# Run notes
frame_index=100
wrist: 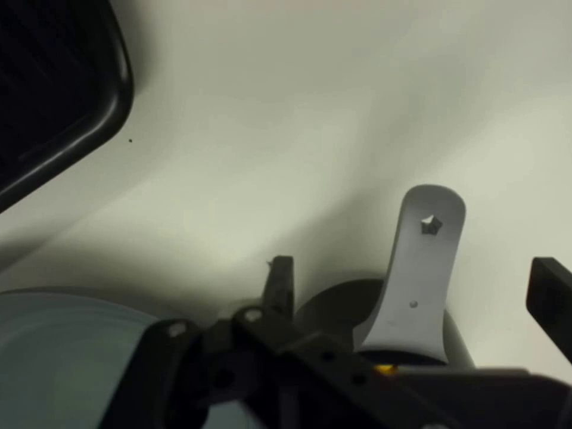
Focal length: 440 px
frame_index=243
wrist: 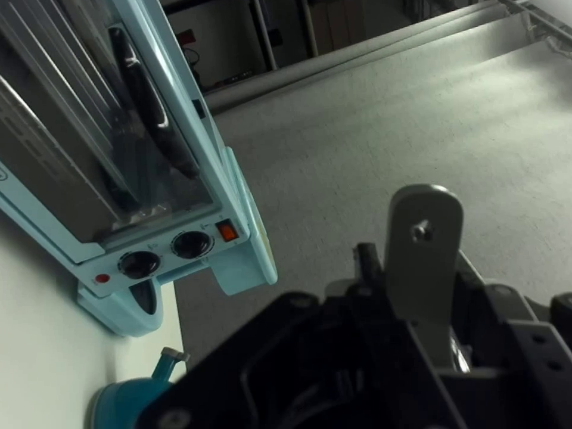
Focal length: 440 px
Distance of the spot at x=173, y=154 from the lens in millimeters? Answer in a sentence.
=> The camera sees the spot at x=173, y=154 at a depth of 364 mm.
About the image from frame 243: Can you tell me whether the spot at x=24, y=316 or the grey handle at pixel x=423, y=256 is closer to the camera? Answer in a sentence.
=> The spot at x=24, y=316 and the grey handle at pixel x=423, y=256 differ in depth, and the closer of them is the grey handle at pixel x=423, y=256.
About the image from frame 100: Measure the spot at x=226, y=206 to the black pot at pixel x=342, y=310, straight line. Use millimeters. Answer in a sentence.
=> The vector from the spot at x=226, y=206 to the black pot at pixel x=342, y=310 has a length of 86 mm.
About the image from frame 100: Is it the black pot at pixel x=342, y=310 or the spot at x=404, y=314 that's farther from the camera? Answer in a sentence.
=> Seen from the camera, of the black pot at pixel x=342, y=310 and the spot at x=404, y=314 the further one is the black pot at pixel x=342, y=310.
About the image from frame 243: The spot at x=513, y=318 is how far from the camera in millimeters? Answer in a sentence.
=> Along the camera's viewing axis, the spot at x=513, y=318 is 108 mm out.
